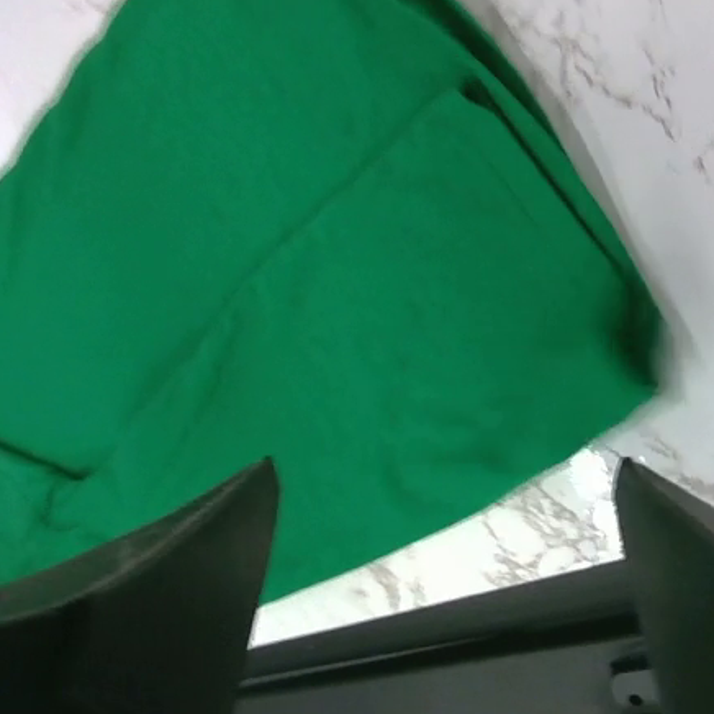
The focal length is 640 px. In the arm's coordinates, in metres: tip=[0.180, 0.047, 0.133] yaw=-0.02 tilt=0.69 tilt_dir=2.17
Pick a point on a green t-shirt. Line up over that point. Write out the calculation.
Green t-shirt: pixel (307, 321)
Going straight down, the gripper lands at: (579, 350)
Error right in the picture ≈ -0.131 m
Error up in the picture ≈ 0.001 m
Picture right, in the arm's axes = (cos(yaw), sin(yaw)) = (cos(-0.02), sin(-0.02)) = (1.000, -0.020)
Picture up, in the arm's axes = (-sin(yaw), cos(yaw)) = (0.020, 1.000)
Move = error right · picture right + error up · picture up = -0.131 · (1.000, -0.020) + 0.001 · (0.020, 1.000) = (-0.131, 0.004) m
Target = tip + move = (0.180, 0.047) + (-0.131, 0.004) = (0.049, 0.051) m
Distance to move = √((-0.131)² + 0.004²) = 0.131 m
Lined up before moving (within 0.02 m)? 0.131 ≥ 0.02, so no
